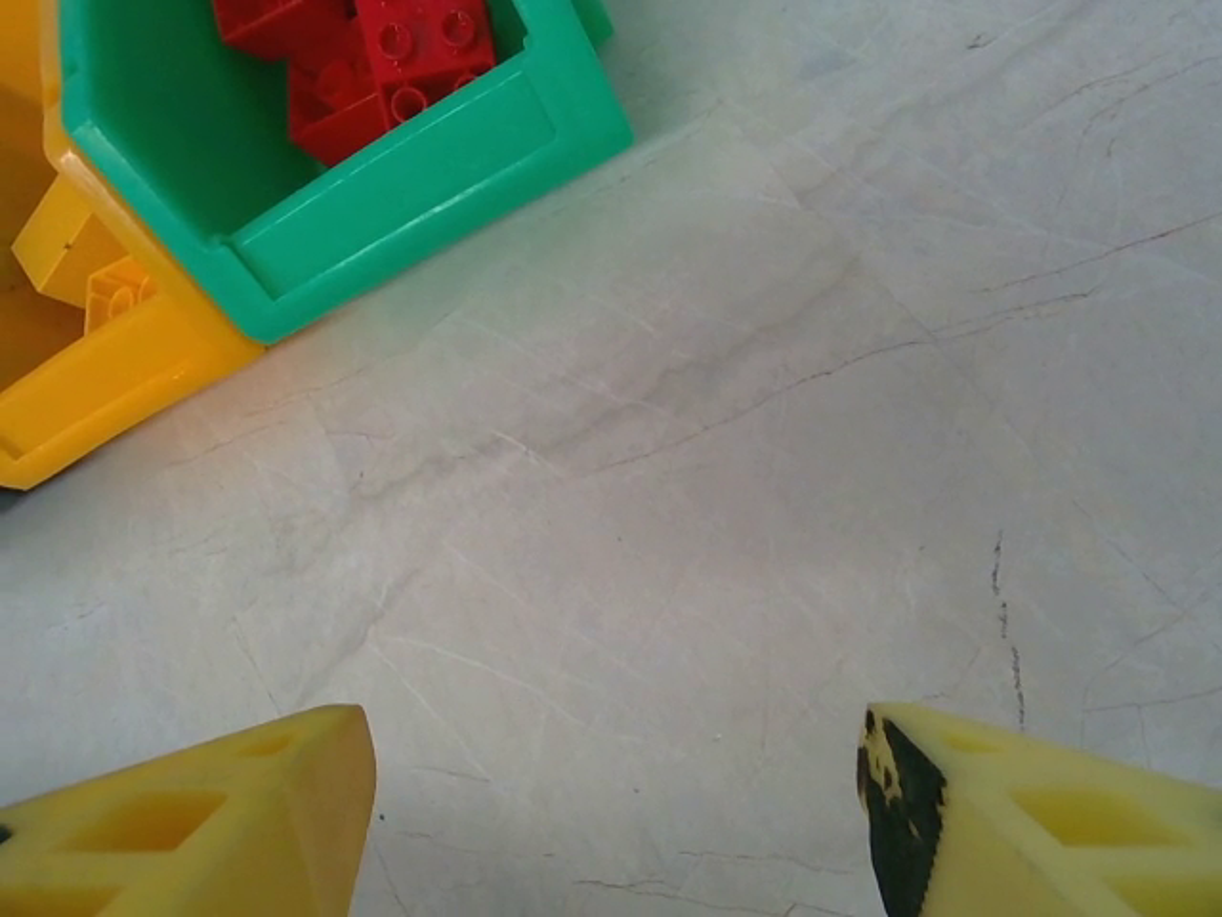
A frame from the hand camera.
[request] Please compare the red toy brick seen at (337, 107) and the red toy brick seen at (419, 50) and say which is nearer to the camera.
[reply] The red toy brick seen at (419, 50)
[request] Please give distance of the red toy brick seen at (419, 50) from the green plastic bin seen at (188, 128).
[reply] Around 2.7 in
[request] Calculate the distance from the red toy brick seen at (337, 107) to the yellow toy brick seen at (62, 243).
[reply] Around 4.6 in
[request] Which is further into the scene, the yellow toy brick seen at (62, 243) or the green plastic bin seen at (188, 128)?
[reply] The yellow toy brick
